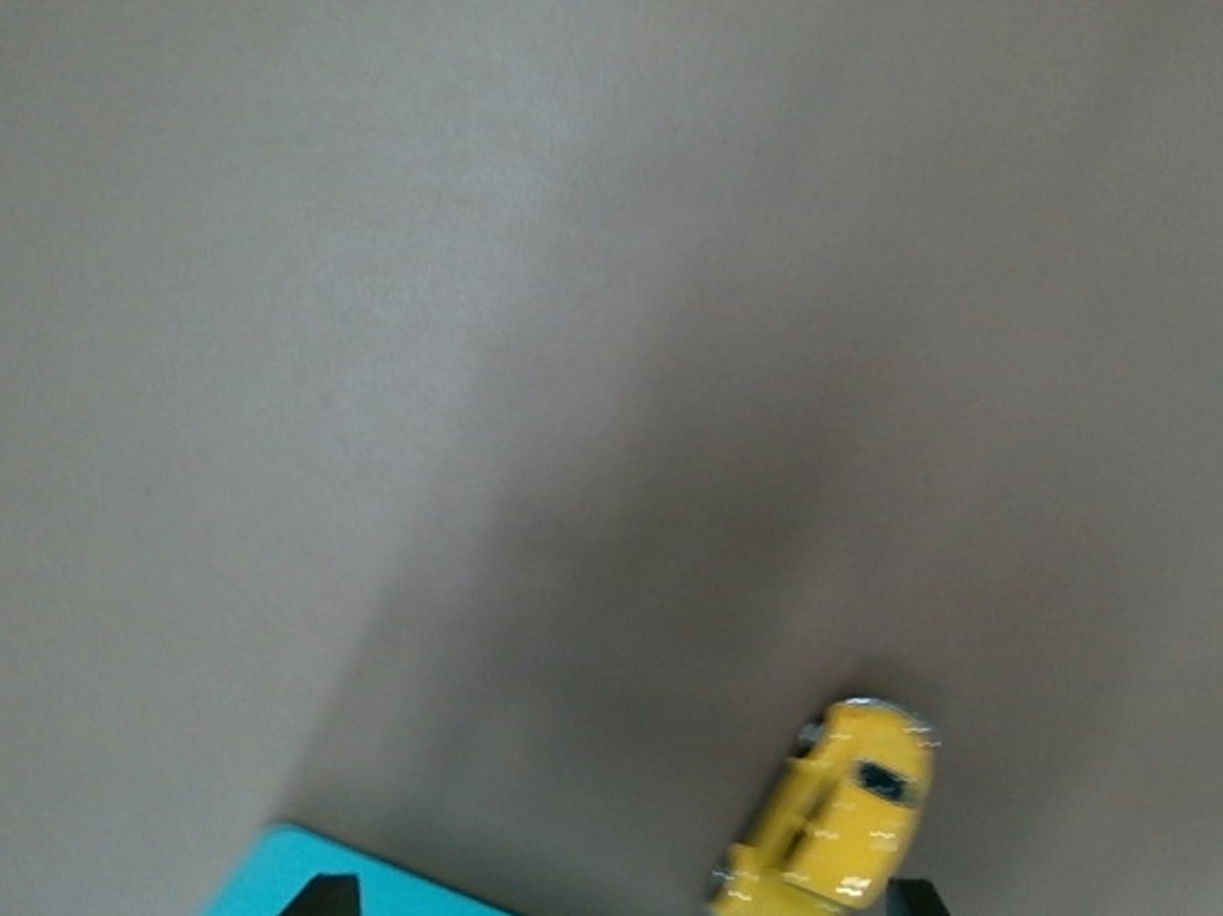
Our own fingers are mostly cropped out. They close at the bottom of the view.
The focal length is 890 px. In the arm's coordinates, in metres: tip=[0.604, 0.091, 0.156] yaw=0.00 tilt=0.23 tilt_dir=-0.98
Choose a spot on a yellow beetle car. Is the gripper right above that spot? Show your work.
Yellow beetle car: pixel (830, 836)
Where the gripper would land: (599, 648)
Gap right in the image ≈ 0.069 m
Gap up in the image ≈ -0.056 m
Image right, in the arm's axes = (cos(yaw), sin(yaw)) = (cos(0.00), sin(0.00)) = (1.000, 0.000)
Image up, in the arm's axes = (-sin(yaw), cos(yaw)) = (0.000, 1.000)
Move = gap right · image right + gap up · image up = 0.069 · (1.000, 0.000) + (-0.056) · (0.000, 1.000) = (0.069, -0.056) m
Goal = tip + move = (0.604, 0.091) + (0.069, -0.056) = (0.673, 0.035) m
Length of the move = √(0.069² + (-0.056)²) = 0.089 m
Lined up (within 0.02 m)? 0.089 ≥ 0.02, so no
